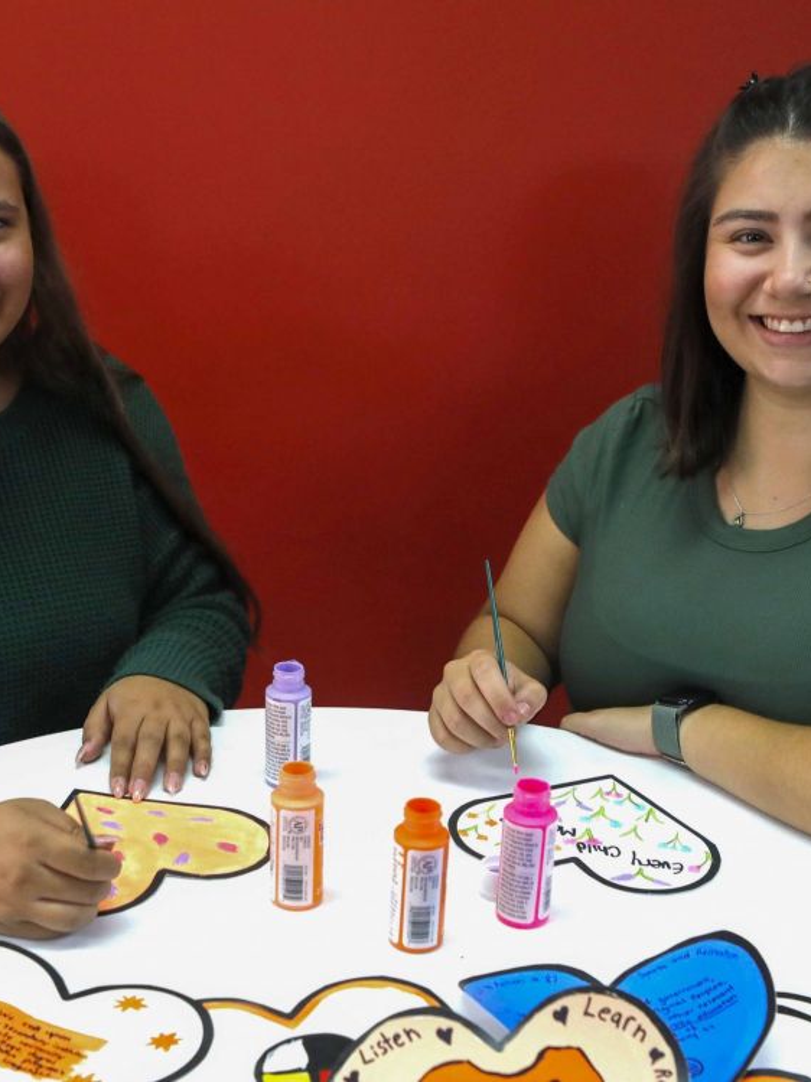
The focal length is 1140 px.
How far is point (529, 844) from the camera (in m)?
0.96
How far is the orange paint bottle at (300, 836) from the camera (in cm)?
97.0
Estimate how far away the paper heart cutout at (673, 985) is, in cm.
85.3
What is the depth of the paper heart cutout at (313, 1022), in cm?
86.0
